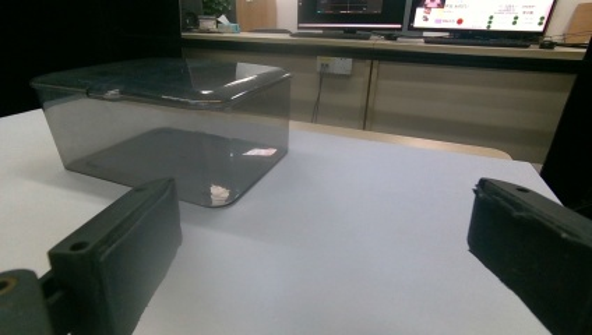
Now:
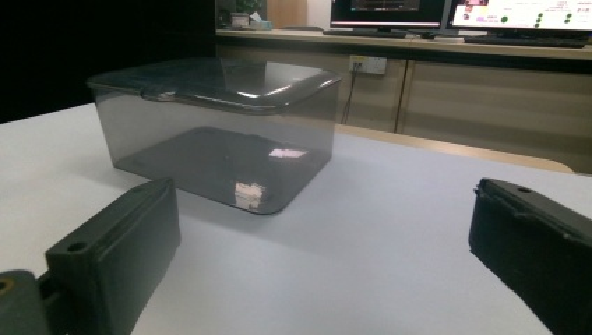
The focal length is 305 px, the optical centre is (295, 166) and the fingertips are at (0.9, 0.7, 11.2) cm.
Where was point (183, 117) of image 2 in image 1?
[135, 117]
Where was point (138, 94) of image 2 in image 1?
[84, 93]
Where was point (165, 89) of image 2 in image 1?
[110, 87]
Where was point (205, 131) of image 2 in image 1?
[164, 132]
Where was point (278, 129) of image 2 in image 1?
[226, 124]
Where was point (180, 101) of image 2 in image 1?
[127, 98]
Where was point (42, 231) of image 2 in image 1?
out of view
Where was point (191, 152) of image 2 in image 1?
[143, 150]
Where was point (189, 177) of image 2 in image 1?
[143, 176]
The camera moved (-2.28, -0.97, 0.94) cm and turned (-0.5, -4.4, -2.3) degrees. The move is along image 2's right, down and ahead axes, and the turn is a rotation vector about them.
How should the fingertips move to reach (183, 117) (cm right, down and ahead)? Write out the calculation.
In image 1: (135, 117)
Lens distortion: small, but the point shifts too little to triangulate reliably
Estimated depth ~ 26.2 cm
Right of the camera = (x - centre x) * depth / focal length = (183 - 295) * 26.2 / 305 = -9.6 cm
Down from the camera = (y - centre y) * depth / focal length = (117 - 166) * 26.2 / 305 = -4.2 cm
Offset = (right, down, depth) - fingertips = (-9.6, -4.2, 26.2) - (0.9, 0.7, 11.2) = (-10.5, -4.9, 15.0) cm
Would the fingertips close on that exact spot? no
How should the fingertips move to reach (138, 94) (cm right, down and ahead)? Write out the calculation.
In image 1: (84, 93)
Lens distortion: small
Without the rotation = (84, 93) rotated by (0.5, 4.4, 2.3) degrees = (119, 86)
Parallax in x = 119 - 138 = -19 px
Pixels from centre = 119 - 295 = -176 px
Depth = (focal length * move right - pixels from centre * move ahead) / parallax = (305 * (-2.28) - (-176) * 0.94) / (-19) = (-695.4 - (-165.44)) / (-19) = -529.96 / (-19) = 27.9 cm
Right of the camera ~ -14.5 cm
Down from the camera ~ -6.7 cm
Offset = (right, down, depth) - fingertips = (-14.5, -6.7, 27.9) - (0.9, 0.7, 11.2) = (-15.4, -7.4, 16.7) cm
Would the fingertips close on that exact spot? no
